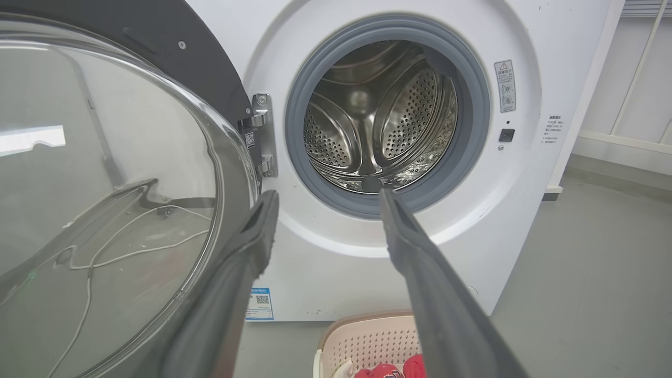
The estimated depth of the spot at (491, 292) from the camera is 0.591 meters.
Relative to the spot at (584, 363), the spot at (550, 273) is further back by 0.246 meters.
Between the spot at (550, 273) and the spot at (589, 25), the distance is 0.753 meters.
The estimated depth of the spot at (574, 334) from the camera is 0.612 meters.
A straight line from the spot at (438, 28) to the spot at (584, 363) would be 0.785 meters long.
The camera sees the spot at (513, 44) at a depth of 0.371 meters.
